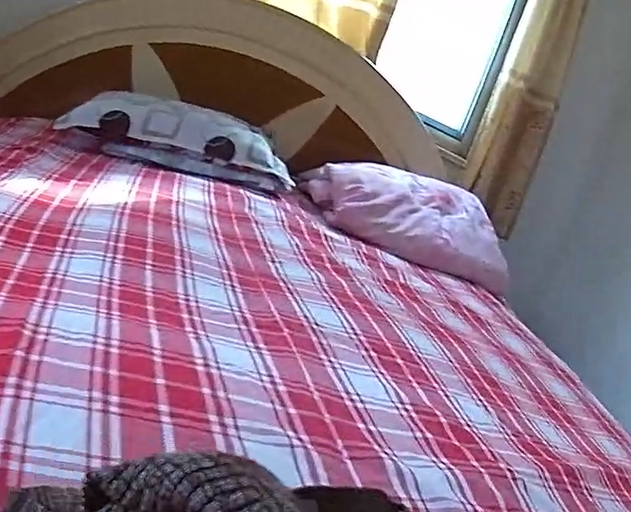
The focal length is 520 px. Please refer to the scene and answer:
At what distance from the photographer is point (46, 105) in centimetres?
142.3

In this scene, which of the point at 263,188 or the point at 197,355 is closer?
the point at 197,355

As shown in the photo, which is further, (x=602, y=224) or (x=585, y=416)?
(x=602, y=224)

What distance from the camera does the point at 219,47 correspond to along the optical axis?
1508 millimetres

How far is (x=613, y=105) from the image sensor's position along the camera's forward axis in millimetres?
1983

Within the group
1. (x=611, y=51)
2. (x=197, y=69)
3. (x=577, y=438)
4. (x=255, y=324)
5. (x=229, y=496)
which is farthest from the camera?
(x=611, y=51)

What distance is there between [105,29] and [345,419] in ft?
4.733

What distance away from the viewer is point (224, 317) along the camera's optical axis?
602 millimetres

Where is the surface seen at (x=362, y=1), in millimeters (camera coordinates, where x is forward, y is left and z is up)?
(1595, -180, 883)

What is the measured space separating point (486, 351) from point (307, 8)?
1261 mm

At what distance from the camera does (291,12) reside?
59.96 inches

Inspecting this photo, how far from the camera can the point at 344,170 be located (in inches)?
56.04

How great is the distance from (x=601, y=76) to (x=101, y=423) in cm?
233.3

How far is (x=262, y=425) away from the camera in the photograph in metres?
0.413

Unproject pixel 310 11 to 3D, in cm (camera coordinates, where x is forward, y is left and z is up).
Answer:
(158.3, -0.8, 83.1)

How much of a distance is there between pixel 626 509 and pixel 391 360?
1.333ft

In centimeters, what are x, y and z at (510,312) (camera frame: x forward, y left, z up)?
(129.6, -52.1, -12.8)

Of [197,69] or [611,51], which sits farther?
[611,51]

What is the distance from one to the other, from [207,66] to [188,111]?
1.023ft

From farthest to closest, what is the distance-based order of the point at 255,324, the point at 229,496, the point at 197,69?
the point at 197,69 > the point at 255,324 > the point at 229,496

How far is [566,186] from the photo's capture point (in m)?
2.064

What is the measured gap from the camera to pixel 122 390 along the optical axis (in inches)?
15.07

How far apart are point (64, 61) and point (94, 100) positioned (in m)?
0.350
